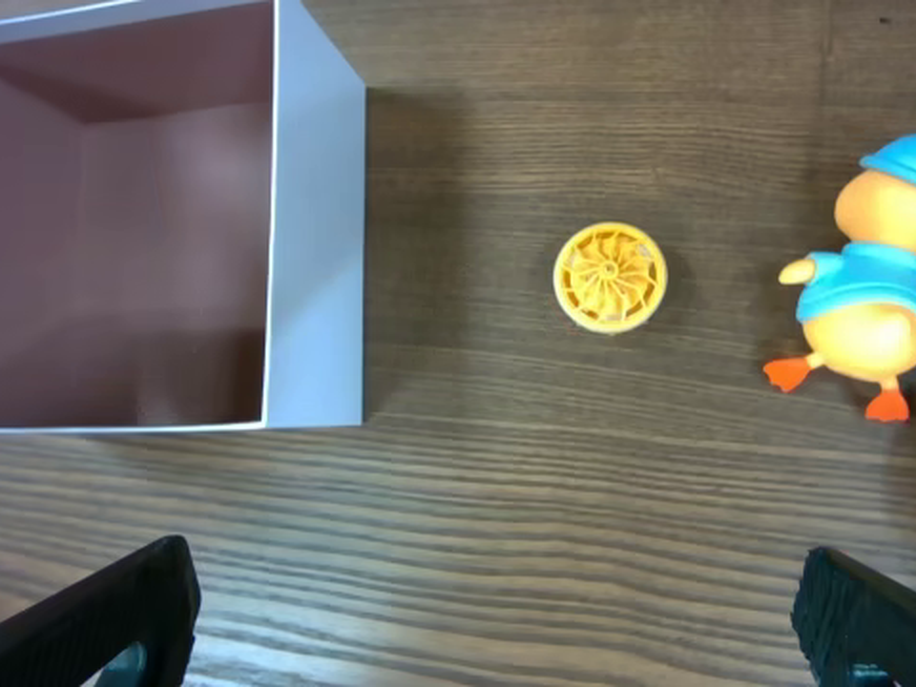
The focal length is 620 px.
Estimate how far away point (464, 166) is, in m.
0.330
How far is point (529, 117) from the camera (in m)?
0.327
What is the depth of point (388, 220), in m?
0.335
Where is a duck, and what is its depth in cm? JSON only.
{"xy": [876, 312], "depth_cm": 24.1}
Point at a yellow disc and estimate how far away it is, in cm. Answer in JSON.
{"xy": [609, 277], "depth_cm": 28.4}
